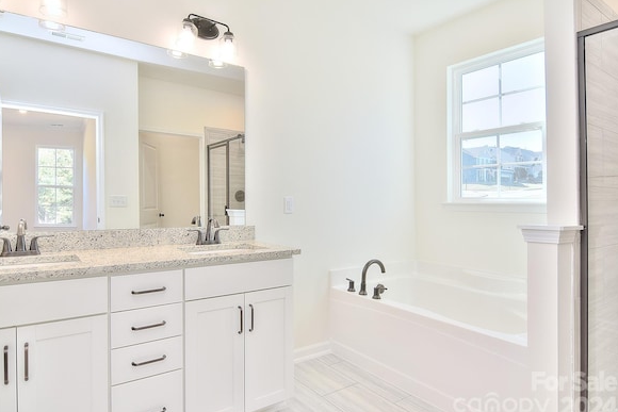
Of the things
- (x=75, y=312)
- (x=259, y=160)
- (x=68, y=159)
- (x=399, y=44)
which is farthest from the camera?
(x=399, y=44)

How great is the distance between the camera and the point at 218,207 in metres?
2.31

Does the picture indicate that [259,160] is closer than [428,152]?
Yes

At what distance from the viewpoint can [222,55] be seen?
2275mm

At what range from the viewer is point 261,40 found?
2467mm

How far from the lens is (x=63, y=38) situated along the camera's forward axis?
1.82m

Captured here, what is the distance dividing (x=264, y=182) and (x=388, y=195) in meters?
1.20

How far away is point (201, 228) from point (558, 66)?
2.08 metres

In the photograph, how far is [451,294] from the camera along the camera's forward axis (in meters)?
2.95

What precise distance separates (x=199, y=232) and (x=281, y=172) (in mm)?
722

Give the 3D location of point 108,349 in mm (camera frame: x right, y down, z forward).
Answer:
(-814, 583, 1449)

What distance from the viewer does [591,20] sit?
1.86 meters

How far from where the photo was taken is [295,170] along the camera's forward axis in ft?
8.59

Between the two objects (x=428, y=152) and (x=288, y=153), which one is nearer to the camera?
(x=288, y=153)

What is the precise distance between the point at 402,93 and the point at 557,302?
2.21 m

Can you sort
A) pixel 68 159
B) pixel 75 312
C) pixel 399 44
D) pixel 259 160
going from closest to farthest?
pixel 75 312 → pixel 68 159 → pixel 259 160 → pixel 399 44

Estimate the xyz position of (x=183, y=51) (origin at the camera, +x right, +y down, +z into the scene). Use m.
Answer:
(-0.75, -0.92, 2.15)

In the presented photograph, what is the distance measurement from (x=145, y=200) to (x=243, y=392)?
116cm

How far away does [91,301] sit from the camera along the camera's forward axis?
141cm

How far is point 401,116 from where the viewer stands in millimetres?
3250

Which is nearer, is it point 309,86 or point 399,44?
point 309,86

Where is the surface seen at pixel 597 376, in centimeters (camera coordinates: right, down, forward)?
(142, 84, 182)

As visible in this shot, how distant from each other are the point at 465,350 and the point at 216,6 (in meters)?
2.47
